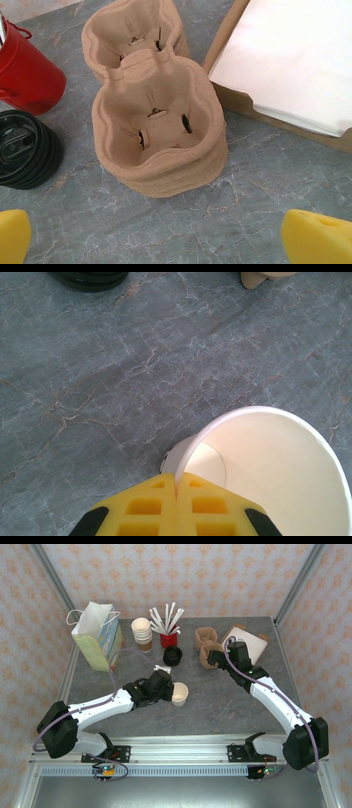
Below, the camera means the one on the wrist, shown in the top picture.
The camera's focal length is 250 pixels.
the pulp carriers located at (155,124) how wide
10.4 cm.

